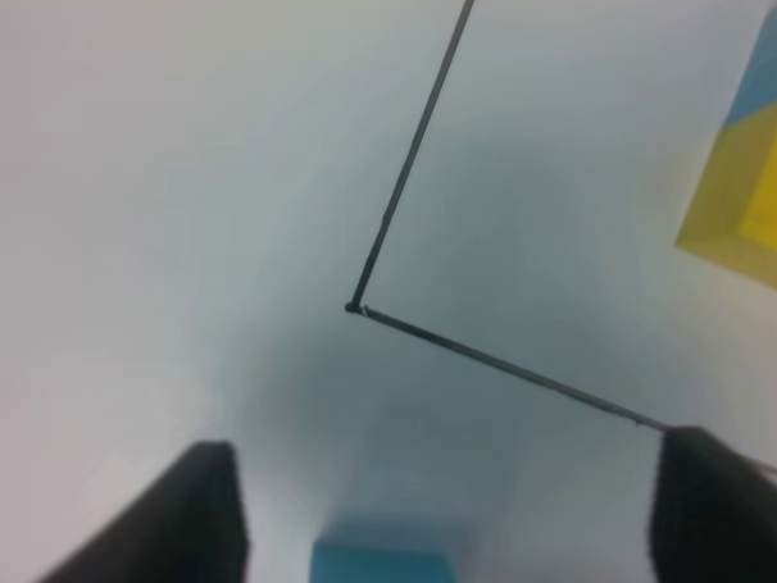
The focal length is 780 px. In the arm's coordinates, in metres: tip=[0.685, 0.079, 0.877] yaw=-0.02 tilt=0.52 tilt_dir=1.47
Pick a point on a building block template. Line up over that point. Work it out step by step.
Building block template: at (764, 187)
Going straight down, the gripper lands at: (390, 422)
Offset right in the image: about 0.094 m
Offset up in the image: about 0.062 m
Image right, in the arm's axes = (cos(yaw), sin(yaw)) = (cos(-0.02), sin(-0.02)) = (1.000, -0.020)
Image up, in the arm's axes = (-sin(yaw), cos(yaw)) = (0.020, 1.000)
Move = offset right * image right + offset up * image up = 0.094 * (1.000, -0.020) + 0.062 * (0.020, 1.000) = (0.095, 0.060) m
Target = tip + move = (0.685, 0.079) + (0.095, 0.060) = (0.780, 0.139) m
Distance to move = sqrt(0.095^2 + 0.060^2) = 0.112 m
Lined up before moving (within 0.02 m)? 0.112 >= 0.02, so no
